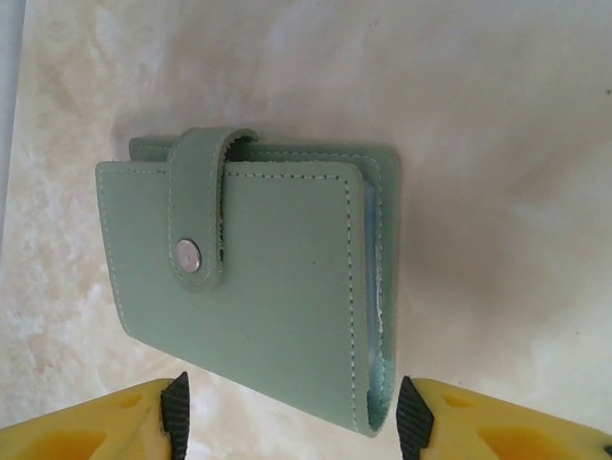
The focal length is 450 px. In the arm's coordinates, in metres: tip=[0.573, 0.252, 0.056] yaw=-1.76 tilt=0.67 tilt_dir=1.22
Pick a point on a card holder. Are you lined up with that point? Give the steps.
Card holder: at (252, 249)
Spot straight below the gripper: (338, 358)
Gap right in the image ~ -0.025 m
Gap up in the image ~ 0.022 m
Image right, in the arm's axes = (cos(yaw), sin(yaw)) = (cos(-1.76), sin(-1.76)) = (-0.188, -0.982)
Image up, in the arm's axes = (-sin(yaw), cos(yaw)) = (0.982, -0.188)
Move = gap right * image right + gap up * image up = -0.025 * (-0.188, -0.982) + 0.022 * (0.982, -0.188) = (0.026, 0.020) m
Target = tip + move = (0.573, 0.252) + (0.026, 0.020) = (0.599, 0.272) m
Length of the move = sqrt(0.026**2 + 0.020**2) = 0.033 m
Lined up (within 0.02 m)? 0.033 >= 0.02, so no
